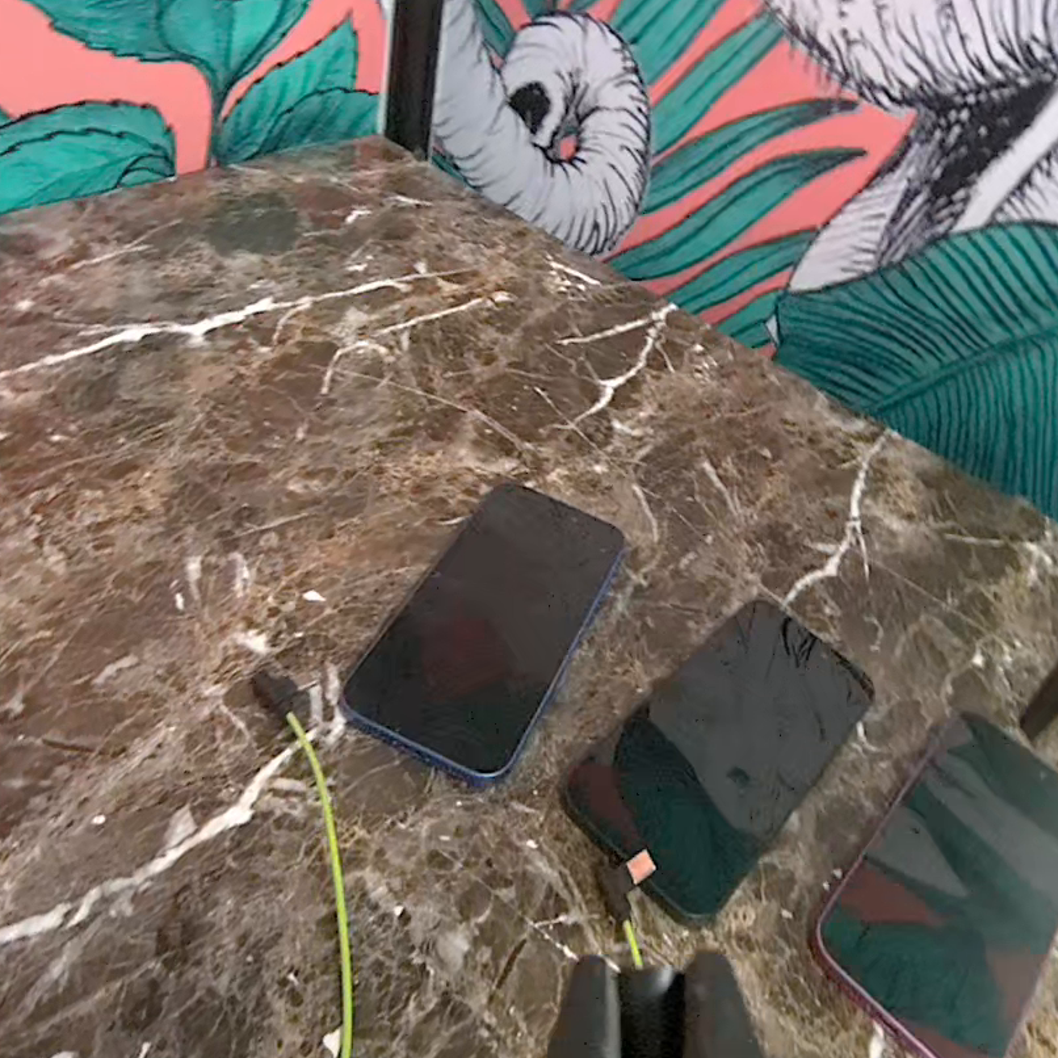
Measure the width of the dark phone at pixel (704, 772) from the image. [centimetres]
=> Looks like 7.2 cm.
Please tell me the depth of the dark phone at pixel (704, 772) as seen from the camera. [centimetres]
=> Its depth is about 34.8 cm.
